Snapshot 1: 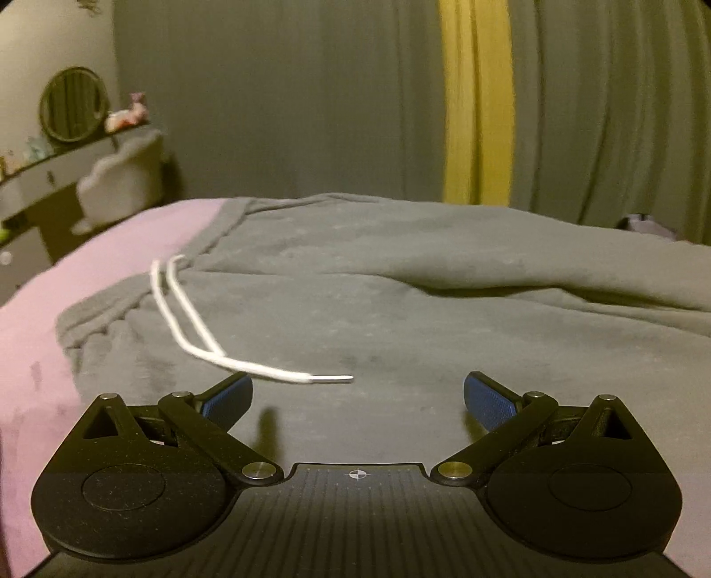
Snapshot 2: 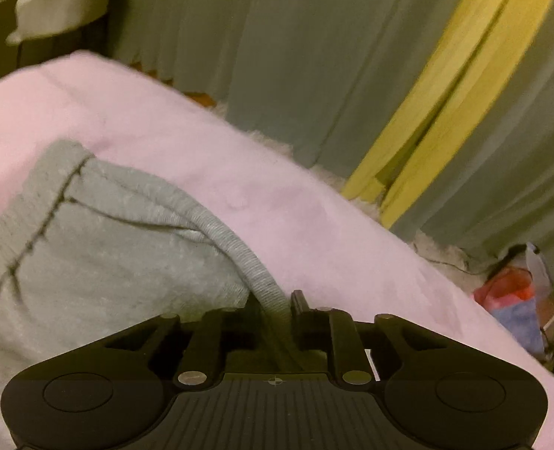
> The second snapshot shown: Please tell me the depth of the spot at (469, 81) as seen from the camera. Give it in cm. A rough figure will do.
62 cm
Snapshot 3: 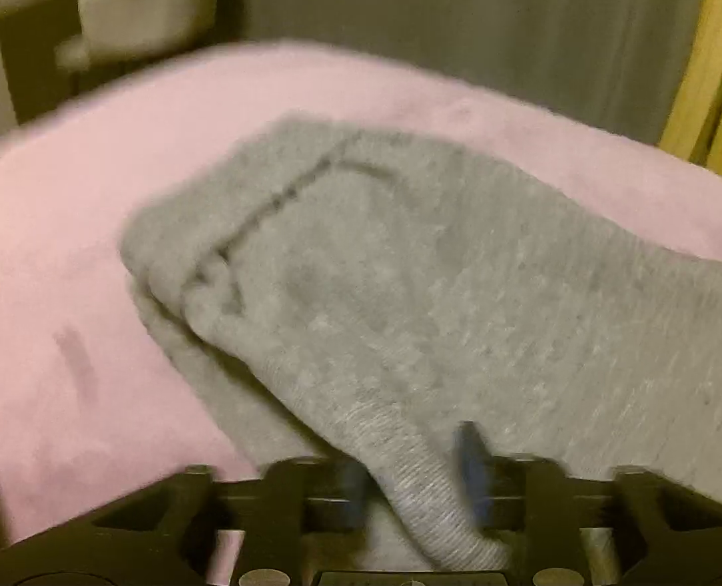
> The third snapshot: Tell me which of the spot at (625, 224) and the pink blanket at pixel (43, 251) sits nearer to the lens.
the pink blanket at pixel (43, 251)
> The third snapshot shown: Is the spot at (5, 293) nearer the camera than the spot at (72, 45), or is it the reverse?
the spot at (5, 293)
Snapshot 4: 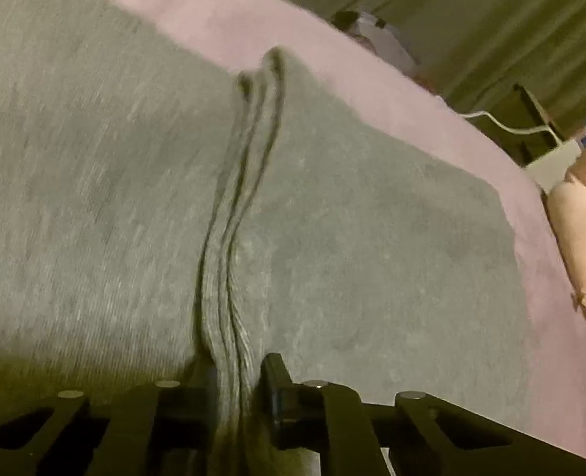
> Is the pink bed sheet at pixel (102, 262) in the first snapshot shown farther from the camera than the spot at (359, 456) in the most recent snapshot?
yes
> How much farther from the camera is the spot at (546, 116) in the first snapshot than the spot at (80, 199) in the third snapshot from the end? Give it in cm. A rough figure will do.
75 cm
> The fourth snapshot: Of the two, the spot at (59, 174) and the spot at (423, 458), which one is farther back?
the spot at (59, 174)
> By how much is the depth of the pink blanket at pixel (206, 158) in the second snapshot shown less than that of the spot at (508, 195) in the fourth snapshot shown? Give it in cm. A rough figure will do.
28 cm
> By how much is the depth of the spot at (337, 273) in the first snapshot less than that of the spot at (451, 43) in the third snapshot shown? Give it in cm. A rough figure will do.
84 cm
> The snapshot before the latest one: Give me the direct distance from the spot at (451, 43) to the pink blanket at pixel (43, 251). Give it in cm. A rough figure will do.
116 cm
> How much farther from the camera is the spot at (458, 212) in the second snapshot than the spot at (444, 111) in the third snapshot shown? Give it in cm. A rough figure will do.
52 cm
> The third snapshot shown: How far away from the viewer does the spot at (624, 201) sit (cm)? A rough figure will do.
31 cm
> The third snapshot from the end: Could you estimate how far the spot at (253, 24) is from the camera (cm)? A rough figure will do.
78 cm
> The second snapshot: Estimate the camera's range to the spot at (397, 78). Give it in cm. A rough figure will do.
72 cm
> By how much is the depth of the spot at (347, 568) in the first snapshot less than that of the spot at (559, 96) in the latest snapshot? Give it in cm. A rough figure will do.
152 cm
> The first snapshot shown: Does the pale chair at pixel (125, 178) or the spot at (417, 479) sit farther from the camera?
the pale chair at pixel (125, 178)
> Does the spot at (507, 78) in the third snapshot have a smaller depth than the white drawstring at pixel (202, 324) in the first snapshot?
no
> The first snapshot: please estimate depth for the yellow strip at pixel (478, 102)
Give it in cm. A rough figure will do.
96 cm
